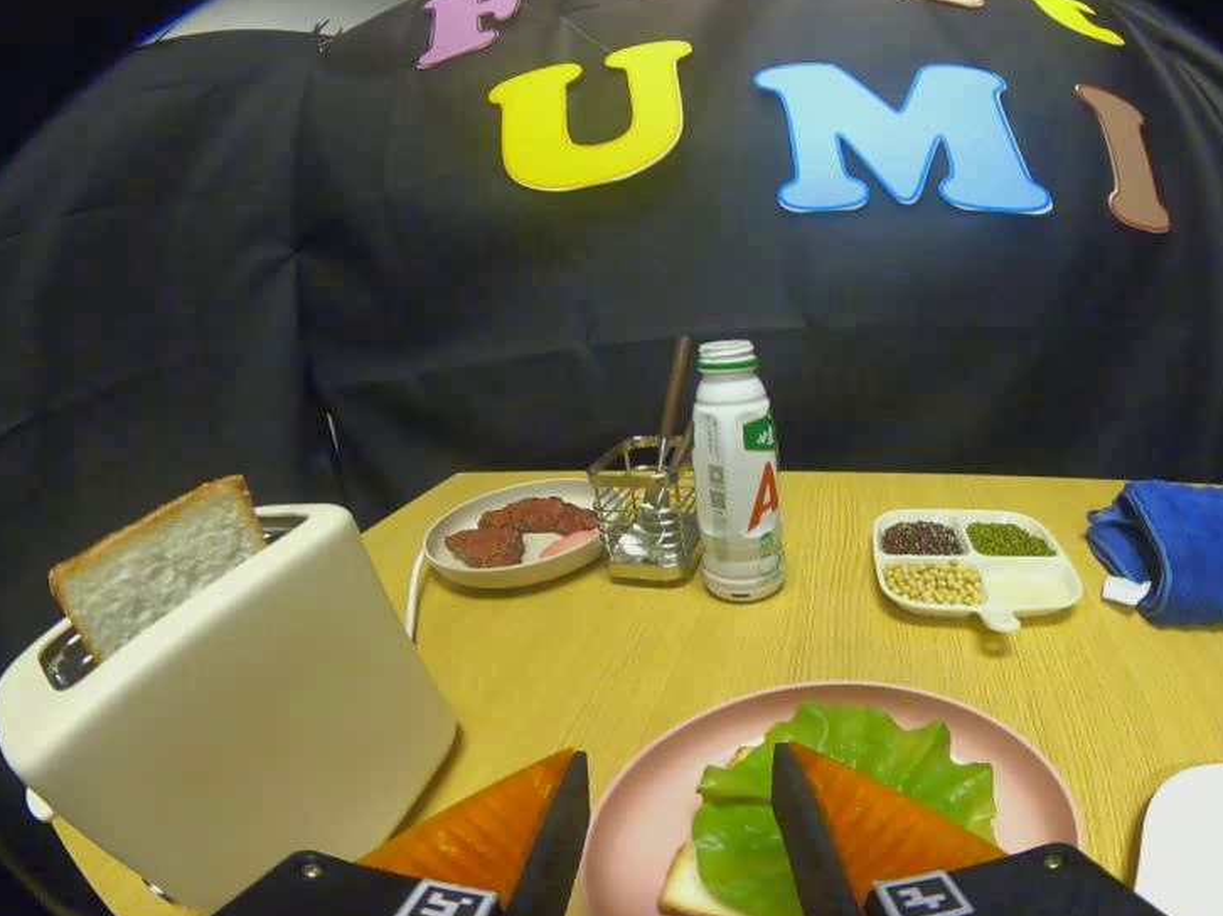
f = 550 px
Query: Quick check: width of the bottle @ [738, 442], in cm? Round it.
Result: 6
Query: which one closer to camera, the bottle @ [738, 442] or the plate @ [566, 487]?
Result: bottle
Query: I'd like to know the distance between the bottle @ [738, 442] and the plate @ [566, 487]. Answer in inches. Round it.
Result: 12
